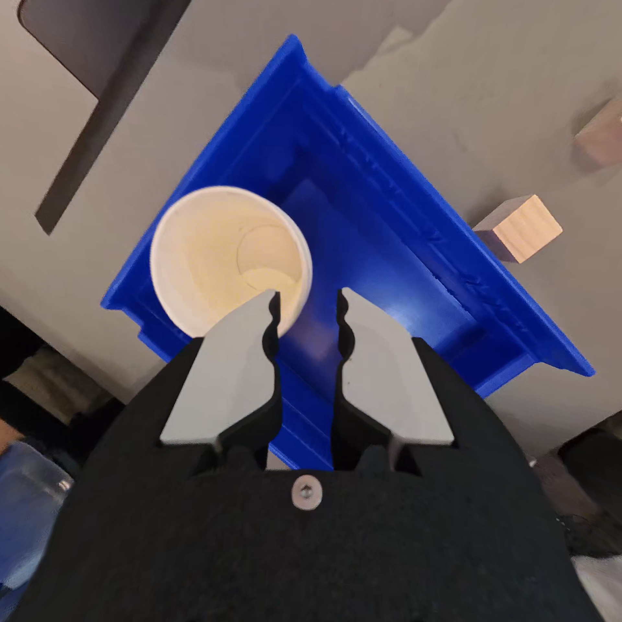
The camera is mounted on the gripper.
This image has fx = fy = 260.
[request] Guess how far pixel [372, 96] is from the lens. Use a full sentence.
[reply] The picture puts pixel [372, 96] at a depth of 22.9 cm.
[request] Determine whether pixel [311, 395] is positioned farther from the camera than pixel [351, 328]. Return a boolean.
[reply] true
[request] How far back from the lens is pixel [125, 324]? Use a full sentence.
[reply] As far as I can tell, pixel [125, 324] is 31.0 cm from the camera.
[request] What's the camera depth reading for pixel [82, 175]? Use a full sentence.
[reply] The camera depth at pixel [82, 175] is 26.9 cm.
